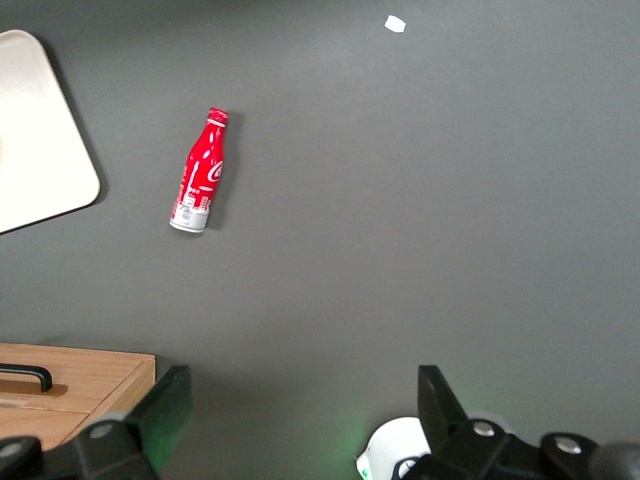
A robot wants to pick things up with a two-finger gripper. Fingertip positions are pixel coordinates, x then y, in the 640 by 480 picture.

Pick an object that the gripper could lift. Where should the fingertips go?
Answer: [[182, 163], [226, 177]]

